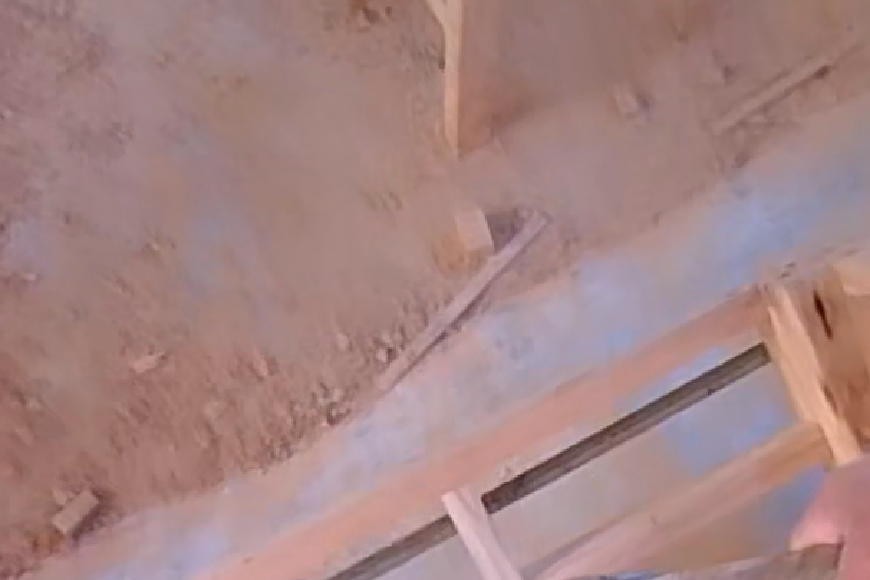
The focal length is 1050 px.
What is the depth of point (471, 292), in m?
1.442
